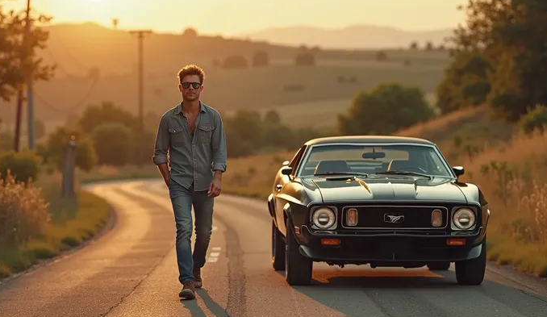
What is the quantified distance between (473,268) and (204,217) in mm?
2793

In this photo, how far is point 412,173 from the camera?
42.9 feet

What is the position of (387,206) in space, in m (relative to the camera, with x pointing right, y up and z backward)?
(1.12, -0.47, -11.63)

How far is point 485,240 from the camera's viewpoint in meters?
12.0

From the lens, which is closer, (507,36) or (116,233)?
(116,233)

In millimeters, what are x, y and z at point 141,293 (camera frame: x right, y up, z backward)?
(-1318, -1347, -11888)

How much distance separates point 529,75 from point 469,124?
8.12m

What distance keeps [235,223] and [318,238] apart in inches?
590

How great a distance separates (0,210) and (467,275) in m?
9.99

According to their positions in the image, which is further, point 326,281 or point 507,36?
point 507,36

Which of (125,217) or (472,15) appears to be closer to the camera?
(125,217)

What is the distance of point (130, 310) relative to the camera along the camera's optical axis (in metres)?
10.5

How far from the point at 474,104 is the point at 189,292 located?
61.4 meters

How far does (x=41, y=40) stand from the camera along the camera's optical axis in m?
29.0

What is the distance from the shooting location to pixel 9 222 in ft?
64.9

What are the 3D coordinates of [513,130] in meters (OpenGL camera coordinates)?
(11.48, 1.35, -56.83)

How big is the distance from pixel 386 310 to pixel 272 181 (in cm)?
4312

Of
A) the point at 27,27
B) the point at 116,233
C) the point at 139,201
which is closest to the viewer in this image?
the point at 116,233

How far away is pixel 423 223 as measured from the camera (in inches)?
457

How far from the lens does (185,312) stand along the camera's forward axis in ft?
33.5

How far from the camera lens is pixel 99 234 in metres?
25.5

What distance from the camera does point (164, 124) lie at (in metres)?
11.4

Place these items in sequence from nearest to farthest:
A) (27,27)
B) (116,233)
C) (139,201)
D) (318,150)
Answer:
(318,150), (116,233), (27,27), (139,201)
